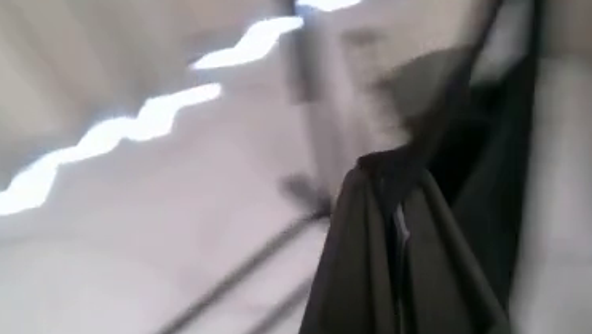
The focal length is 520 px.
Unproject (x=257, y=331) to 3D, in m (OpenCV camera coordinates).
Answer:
(-0.079, 0.361, 1.124)

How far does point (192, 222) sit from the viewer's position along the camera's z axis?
1.32 m

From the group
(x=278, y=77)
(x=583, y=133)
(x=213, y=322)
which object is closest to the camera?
(x=213, y=322)

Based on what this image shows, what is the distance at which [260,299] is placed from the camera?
116.9 cm

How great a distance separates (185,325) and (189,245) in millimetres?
206

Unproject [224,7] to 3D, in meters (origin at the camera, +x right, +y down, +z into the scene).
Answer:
(-0.198, -0.456, 1.532)

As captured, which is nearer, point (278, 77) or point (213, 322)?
point (213, 322)

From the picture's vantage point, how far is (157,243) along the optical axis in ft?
4.26

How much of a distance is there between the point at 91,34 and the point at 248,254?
654 millimetres

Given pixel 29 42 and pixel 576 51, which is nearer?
pixel 29 42

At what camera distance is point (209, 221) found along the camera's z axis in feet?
4.33

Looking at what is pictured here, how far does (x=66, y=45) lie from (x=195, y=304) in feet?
2.26

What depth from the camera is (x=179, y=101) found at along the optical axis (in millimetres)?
1571

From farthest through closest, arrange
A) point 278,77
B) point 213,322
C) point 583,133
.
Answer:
1. point 278,77
2. point 583,133
3. point 213,322

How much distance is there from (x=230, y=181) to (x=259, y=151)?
12.1cm

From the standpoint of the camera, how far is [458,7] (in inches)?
43.50

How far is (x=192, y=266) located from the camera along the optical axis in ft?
4.09

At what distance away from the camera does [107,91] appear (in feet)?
4.69

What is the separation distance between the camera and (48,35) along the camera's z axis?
1252mm

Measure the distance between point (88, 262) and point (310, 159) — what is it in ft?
1.99

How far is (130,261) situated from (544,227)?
0.99 meters

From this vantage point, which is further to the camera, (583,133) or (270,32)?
(270,32)

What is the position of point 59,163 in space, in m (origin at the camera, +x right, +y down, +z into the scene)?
(-0.625, -0.006, 1.444)
